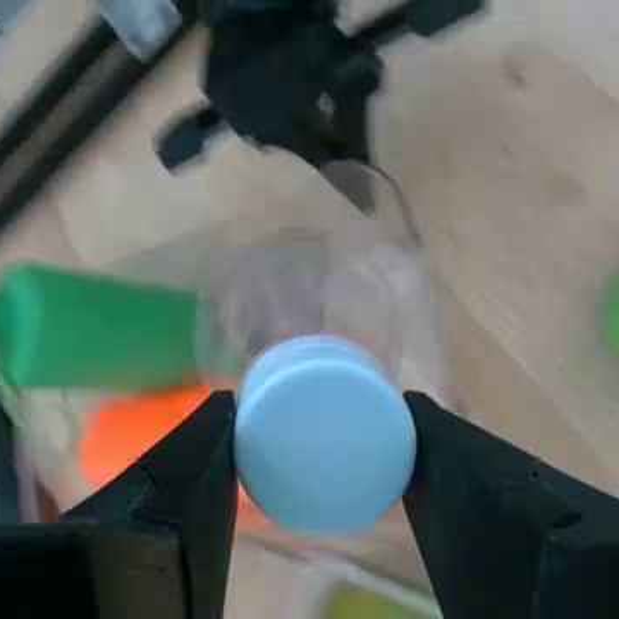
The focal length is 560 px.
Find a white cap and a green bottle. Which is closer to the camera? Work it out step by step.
White cap: at (324, 423), depth: about 8.8 cm
Green bottle: at (71, 329), depth: about 30.7 cm
Depths: 8.8 < 30.7
Answer: white cap
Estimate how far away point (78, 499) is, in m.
0.440
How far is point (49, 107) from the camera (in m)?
0.477
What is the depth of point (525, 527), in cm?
6.2
